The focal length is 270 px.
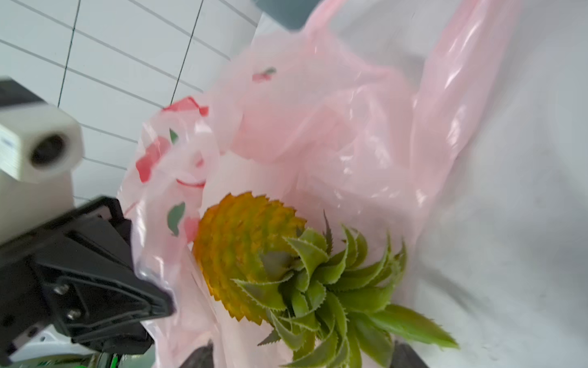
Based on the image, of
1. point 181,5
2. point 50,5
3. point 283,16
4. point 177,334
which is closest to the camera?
point 177,334

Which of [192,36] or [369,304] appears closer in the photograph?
[369,304]

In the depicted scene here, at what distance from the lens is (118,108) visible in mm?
539

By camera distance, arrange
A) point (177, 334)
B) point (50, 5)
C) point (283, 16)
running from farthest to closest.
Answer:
point (50, 5)
point (283, 16)
point (177, 334)

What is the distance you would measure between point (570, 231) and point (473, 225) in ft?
0.14

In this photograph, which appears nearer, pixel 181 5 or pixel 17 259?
pixel 17 259

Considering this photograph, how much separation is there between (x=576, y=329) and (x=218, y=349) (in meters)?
0.19

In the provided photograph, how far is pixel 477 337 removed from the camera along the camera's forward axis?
0.465 feet

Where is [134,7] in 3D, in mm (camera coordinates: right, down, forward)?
(-274, -281, 499)

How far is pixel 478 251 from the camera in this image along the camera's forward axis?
0.499 ft

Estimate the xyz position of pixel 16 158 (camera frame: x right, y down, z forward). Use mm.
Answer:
(-135, -11, 137)

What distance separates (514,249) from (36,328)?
0.29 meters

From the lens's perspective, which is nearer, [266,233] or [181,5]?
[266,233]

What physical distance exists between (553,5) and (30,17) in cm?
63.5

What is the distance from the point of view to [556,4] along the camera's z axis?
0.506 ft

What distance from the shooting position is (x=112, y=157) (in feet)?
1.85

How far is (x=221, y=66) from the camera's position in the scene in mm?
595

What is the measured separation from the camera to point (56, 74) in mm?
482

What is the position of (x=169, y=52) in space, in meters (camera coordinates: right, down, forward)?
(-0.236, -0.231, 0.545)

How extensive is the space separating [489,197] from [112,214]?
0.830 feet

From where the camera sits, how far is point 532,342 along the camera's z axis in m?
0.12

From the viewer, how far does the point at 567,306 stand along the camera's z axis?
0.12m

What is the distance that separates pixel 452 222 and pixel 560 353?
0.07 m
